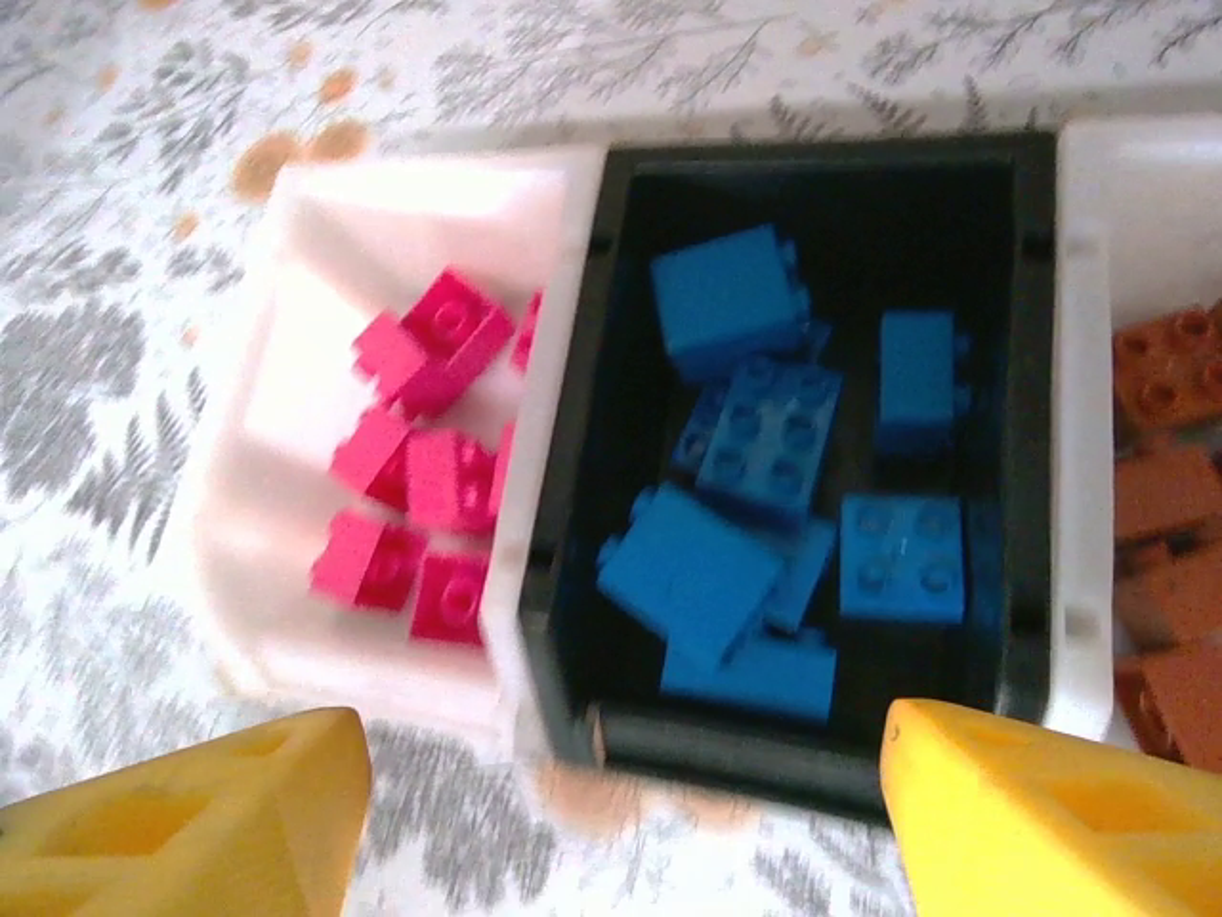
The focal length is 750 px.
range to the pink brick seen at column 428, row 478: 26 cm
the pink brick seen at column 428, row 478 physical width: 3 cm
